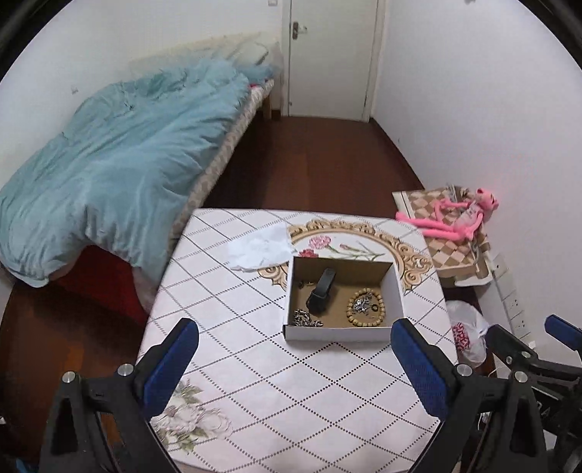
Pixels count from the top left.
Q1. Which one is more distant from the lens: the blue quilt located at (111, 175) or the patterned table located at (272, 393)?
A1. the blue quilt

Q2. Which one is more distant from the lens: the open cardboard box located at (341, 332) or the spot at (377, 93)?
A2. the spot at (377, 93)

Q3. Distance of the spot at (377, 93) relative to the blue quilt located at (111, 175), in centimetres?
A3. 238.0 cm

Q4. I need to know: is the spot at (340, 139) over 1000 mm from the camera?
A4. yes

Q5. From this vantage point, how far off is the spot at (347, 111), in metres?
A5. 2.154 m

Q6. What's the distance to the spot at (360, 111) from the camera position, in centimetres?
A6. 213.8 cm

